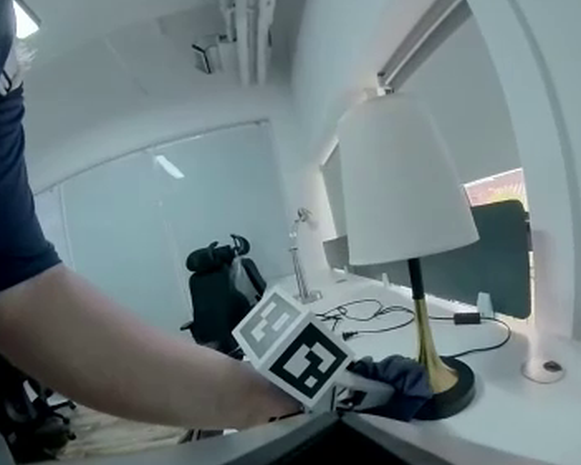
<question>How far from the camera would you say the lamp at pixel (408,199) is (millimetres)?</question>
<answer>225 mm</answer>
<question>From the camera, how far is the spot at (260,364) (millimetres)?</question>
<answer>178 mm</answer>
<question>Estimate the extra distance from the camera to the spot at (417,80) compared with the spot at (467,295). (Unit: millimetres)</question>
<answer>456 mm</answer>
<question>please estimate depth for the spot at (366,93)
(Unit: millimetres)</question>
<answer>1347 mm</answer>
